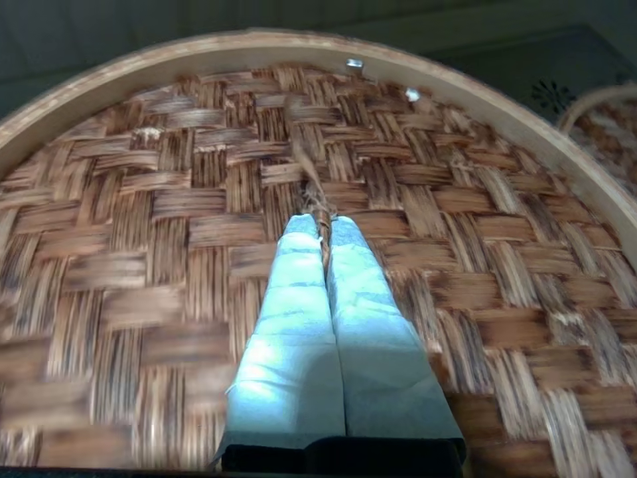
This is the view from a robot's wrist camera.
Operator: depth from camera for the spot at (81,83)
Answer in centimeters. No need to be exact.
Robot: roughly 17 cm
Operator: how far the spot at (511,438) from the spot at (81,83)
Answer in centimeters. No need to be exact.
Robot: roughly 20 cm
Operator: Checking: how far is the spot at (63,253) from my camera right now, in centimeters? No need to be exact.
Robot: roughly 13 cm
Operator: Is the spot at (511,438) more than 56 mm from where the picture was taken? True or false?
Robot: true
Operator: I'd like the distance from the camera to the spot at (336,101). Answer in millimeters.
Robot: roughly 185 mm
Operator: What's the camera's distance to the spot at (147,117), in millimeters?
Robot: roughly 168 mm
